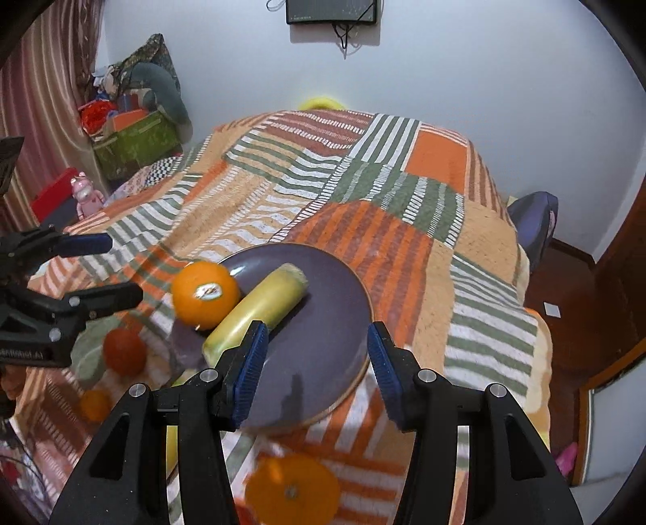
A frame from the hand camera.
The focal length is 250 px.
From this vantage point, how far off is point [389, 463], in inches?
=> 5.7 in
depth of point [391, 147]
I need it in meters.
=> 0.425 m
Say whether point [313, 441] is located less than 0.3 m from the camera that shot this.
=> yep
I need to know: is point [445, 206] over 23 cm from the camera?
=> yep
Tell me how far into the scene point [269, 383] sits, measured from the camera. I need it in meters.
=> 0.188 m
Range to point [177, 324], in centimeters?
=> 22.2 cm
